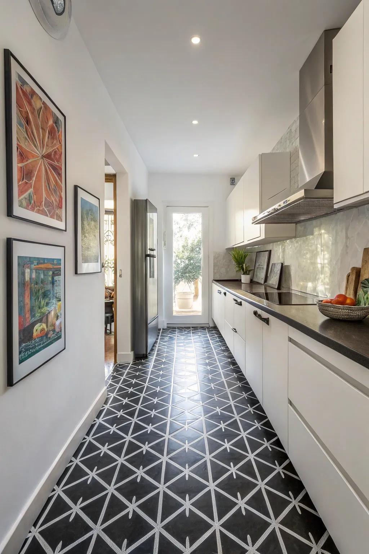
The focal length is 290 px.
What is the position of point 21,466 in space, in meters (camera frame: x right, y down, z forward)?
(-0.67, 0.77, 1.17)

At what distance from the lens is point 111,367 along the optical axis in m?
3.23

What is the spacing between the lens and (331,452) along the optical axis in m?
1.07

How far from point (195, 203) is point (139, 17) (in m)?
3.32

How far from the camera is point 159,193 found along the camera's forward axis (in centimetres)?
495

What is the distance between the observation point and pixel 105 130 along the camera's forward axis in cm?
240

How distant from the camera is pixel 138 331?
3484mm

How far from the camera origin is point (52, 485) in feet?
4.73

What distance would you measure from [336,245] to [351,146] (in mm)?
887

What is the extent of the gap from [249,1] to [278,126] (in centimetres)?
166

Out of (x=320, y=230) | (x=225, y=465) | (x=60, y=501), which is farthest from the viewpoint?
(x=320, y=230)

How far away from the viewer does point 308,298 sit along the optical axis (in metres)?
2.43

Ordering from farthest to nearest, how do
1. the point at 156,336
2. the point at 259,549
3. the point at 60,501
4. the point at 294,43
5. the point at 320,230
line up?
the point at 156,336 > the point at 320,230 > the point at 294,43 > the point at 60,501 > the point at 259,549

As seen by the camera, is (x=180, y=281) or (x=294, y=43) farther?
(x=180, y=281)

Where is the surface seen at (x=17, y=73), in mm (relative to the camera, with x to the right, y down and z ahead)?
(-652, -793, 1115)

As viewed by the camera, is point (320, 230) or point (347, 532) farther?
point (320, 230)

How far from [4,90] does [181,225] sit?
4030 mm

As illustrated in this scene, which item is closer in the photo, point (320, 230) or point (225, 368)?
point (320, 230)

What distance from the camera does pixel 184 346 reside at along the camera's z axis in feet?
13.0

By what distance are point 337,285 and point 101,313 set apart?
1827 mm

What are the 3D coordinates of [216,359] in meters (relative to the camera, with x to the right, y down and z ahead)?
(0.38, 0.98, 3.40)

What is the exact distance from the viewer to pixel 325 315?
4.81ft

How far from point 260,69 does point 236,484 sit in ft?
9.04
